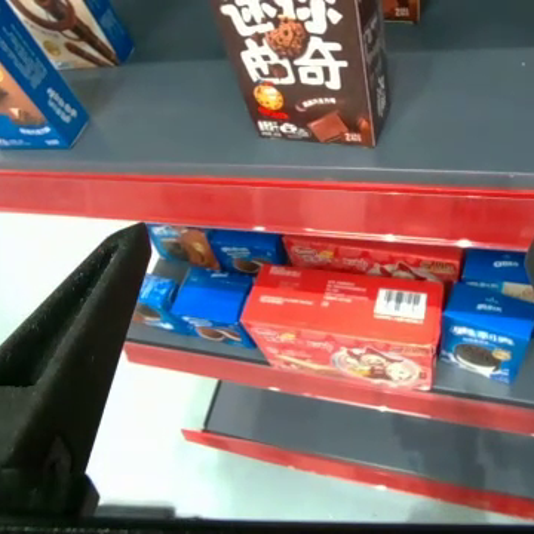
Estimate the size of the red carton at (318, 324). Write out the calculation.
True size ≈ 23.9 cm
Opposite edges: (242, 316), (438, 337)
Size in the image = √((438 − 242)² + (337 − 316)²) = 197 px
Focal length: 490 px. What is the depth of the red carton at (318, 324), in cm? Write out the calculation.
Distance from the camera = focal length × true size / size in the image = 490 × 23.9 / 197 = 59.4 cm
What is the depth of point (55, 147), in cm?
40.9
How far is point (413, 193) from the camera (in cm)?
31.1
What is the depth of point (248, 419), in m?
1.137
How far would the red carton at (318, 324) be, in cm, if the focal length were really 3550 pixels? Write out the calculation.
Distance from the camera = focal length × true size / size in the image = 3550 × 23.9 / 197 = 430.7 cm
